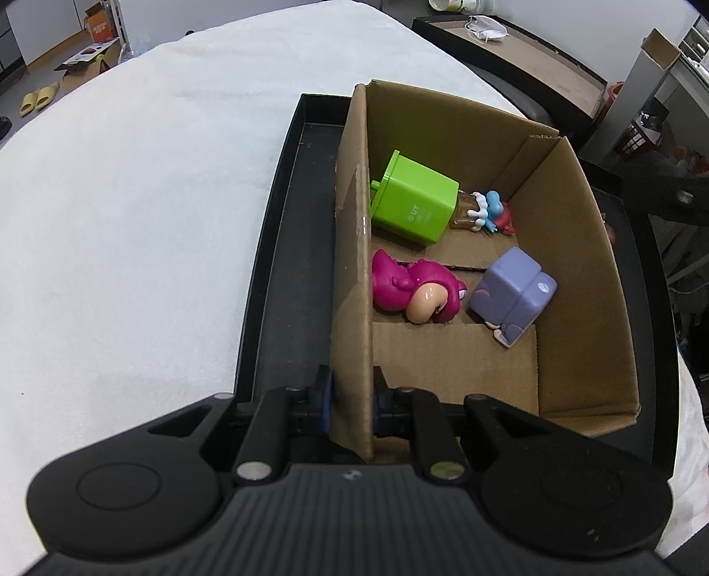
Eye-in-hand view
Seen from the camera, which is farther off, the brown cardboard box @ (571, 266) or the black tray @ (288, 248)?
the black tray
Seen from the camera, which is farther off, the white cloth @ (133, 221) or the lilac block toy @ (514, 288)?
the white cloth
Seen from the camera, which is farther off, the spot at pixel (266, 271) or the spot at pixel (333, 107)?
the spot at pixel (333, 107)
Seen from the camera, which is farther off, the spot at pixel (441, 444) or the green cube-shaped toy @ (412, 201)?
the green cube-shaped toy @ (412, 201)
